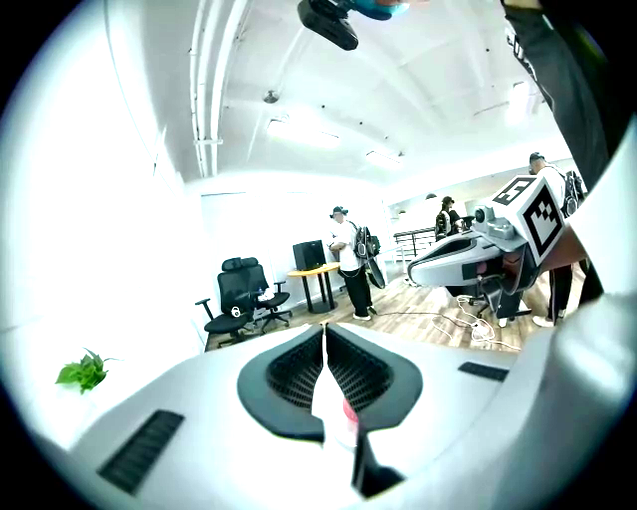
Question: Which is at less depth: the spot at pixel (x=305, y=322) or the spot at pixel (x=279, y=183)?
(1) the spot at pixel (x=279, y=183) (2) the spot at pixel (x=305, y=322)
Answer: (2)

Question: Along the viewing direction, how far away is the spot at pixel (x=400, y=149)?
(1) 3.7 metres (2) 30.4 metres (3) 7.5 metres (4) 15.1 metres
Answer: (1)

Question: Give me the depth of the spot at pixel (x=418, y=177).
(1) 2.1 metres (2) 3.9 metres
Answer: (2)

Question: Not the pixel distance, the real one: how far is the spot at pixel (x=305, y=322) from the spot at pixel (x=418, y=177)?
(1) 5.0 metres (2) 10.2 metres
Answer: (1)

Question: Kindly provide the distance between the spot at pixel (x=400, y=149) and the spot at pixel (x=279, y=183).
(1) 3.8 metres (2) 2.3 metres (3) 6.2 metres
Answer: (1)

